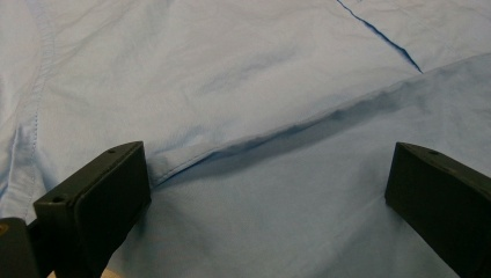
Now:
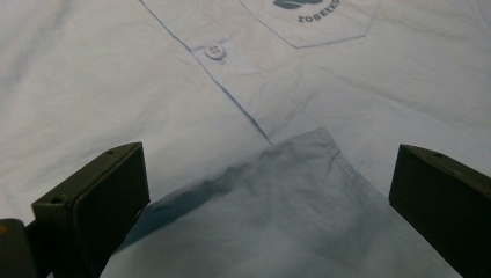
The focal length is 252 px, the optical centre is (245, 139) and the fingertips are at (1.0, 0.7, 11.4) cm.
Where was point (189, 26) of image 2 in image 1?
out of view
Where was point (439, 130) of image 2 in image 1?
out of view
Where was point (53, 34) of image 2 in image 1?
out of view
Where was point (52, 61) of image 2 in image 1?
out of view
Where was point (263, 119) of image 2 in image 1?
[413, 51]
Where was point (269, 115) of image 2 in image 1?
[418, 47]
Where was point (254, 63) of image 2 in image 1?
[392, 1]
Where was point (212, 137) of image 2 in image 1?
[363, 63]
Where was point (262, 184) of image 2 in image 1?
[435, 103]
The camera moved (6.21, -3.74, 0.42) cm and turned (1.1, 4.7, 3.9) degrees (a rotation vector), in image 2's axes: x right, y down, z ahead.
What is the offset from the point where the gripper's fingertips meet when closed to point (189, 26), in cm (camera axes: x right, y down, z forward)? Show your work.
Match in image 1: out of view, so can't triangulate
Depth by eye: about 16.1 cm
Right of the camera = (x - centre x) * depth / focal length = (189 - 245) * 16.1 / 252 = -3.6 cm
Down from the camera = (y - centre y) * depth / focal length = (26 - 139) * 16.1 / 252 = -7.2 cm
Offset = (right, down, depth) - fingertips = (-3.6, -7.2, 16.1) - (1.0, 0.7, 11.4) = (-4.6, -7.9, 4.7) cm
If I closed now, would that point be between the fingertips? no
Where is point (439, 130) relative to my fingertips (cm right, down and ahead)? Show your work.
Match in image 1: out of view, so can't triangulate
Depth by eye: about 13.1 cm
Right of the camera = (x - centre x) * depth / focal length = (439 - 245) * 13.1 / 252 = 10.1 cm
Down from the camera = (y - centre y) * depth / focal length = (130 - 139) * 13.1 / 252 = -0.5 cm
Offset = (right, down, depth) - fingertips = (10.1, -0.5, 13.1) - (1.0, 0.7, 11.4) = (9.1, -1.2, 1.7) cm
If I closed now, would that point be between the fingertips? no
